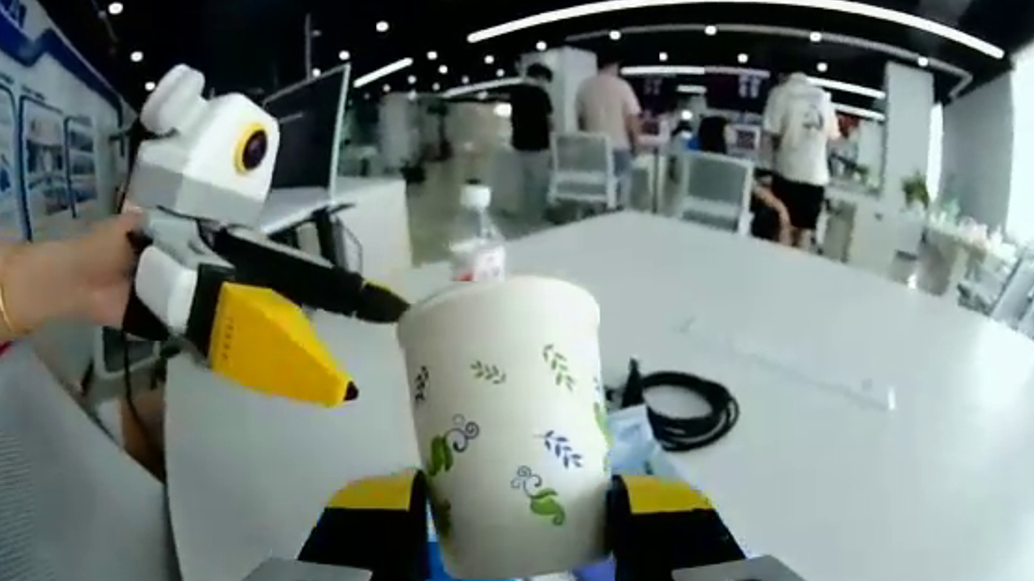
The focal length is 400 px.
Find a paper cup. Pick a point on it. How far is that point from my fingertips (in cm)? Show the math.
Where the fingertips would meet: pixel (551, 465), depth ≈ 12.8 cm
Paper cup: pixel (503, 358), depth ≈ 10.0 cm
Forward = object depth - fingertip depth = 10.0 - 12.8 = -2.8 cm
Right of the fingertips ≈ -1.5 cm
Down from the fingertips ≈ -4.1 cm
Straight-line distance = √(forward² + right² + down²) = √((-2.8)² + (-1.5)² + (-4.1)²) = 5.2 cm
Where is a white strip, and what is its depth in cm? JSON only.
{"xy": [395, 67], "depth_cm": 454.1}
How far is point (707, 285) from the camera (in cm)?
59.7
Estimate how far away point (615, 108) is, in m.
2.738
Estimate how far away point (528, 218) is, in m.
3.995
